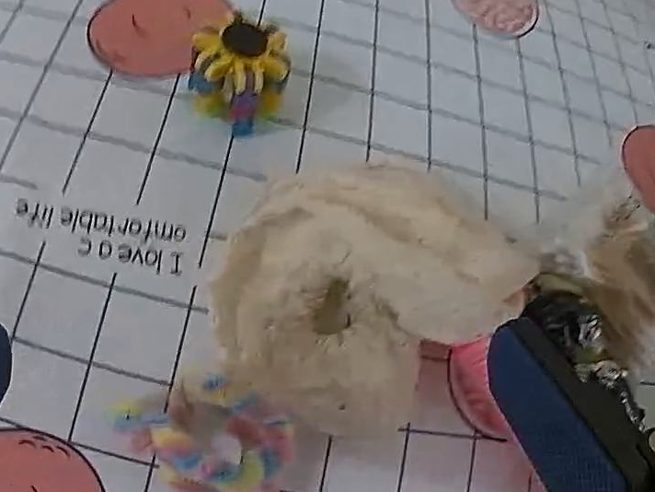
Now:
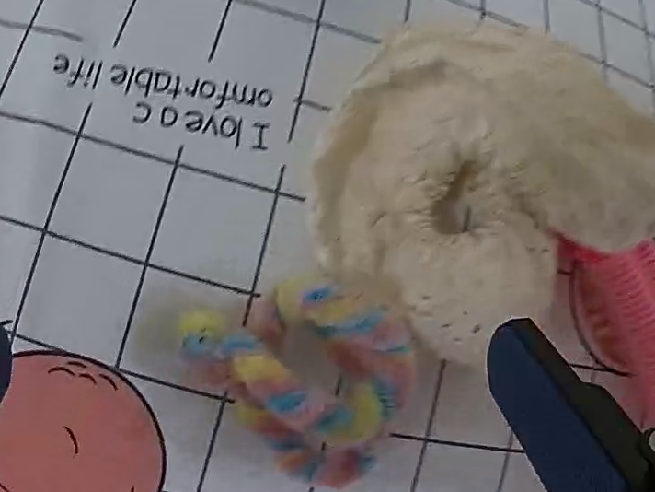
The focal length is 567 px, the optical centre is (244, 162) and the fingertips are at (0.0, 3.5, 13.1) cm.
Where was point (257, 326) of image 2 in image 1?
[172, 408]
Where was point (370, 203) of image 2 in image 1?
[261, 312]
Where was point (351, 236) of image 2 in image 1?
[246, 338]
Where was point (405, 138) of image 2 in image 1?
[284, 263]
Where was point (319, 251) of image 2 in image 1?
[219, 351]
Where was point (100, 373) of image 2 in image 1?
[57, 445]
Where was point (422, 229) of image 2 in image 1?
[303, 331]
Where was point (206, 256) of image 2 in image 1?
[136, 357]
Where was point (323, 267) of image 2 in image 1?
[223, 362]
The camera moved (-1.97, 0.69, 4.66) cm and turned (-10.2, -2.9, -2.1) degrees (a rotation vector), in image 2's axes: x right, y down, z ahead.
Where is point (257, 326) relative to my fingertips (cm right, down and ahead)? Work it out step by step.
In image 1: (172, 408)
Lens distortion: too large to triangulate
Depth: about 13.5 cm
Right of the camera = (x - centre x) * depth / focal length = (257 - 244) * 13.5 / 567 = 0.3 cm
Down from the camera = (y - centre y) * depth / focal length = (326 - 162) * 13.5 / 567 = 3.9 cm
From the fingertips = (right, down, depth) - fingertips = (0.3, 3.9, 13.5) - (0.0, 3.5, 13.1) = (0.3, 0.4, 0.4) cm
Between the fingers? yes
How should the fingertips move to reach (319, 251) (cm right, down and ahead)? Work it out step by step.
In image 1: (219, 351)
Lens distortion: small
Without the rotation = (219, 351) rotated by (10.2, 2.9, 2.1) degrees = (243, 243)
Disparity in x = 243 - 319 = -76 px
Pixels from centre = 243 - 244 = -1 px
Depth = (focal length * move right - pixels from centre * move ahead) / disparity = (567 * (-1.97) - (-1) * 4.66) / (-76) = (-1116.99 - (-4.66)) / (-76) = -1112.33 / (-76) = 14.6 cm
Right of the camera = (x - centre x) * depth / focal length = (319 - 244) * 14.6 / 567 = 1.9 cm
Down from the camera = (y - centre y) * depth / focal length = (251 - 162) * 14.6 / 567 = 2.3 cm
From the fingertips = (right, down, depth) - fingertips = (1.9, 2.3, 14.6) - (0.0, 3.5, 13.1) = (1.9, -1.2, 1.5) cm
Between the fingers? no
